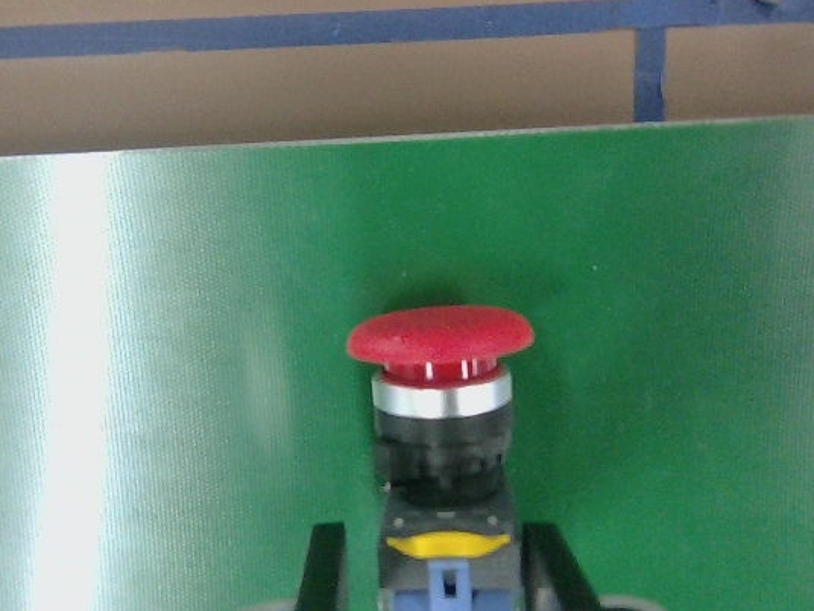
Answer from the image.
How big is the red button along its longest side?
Best guess, 0.040 metres.

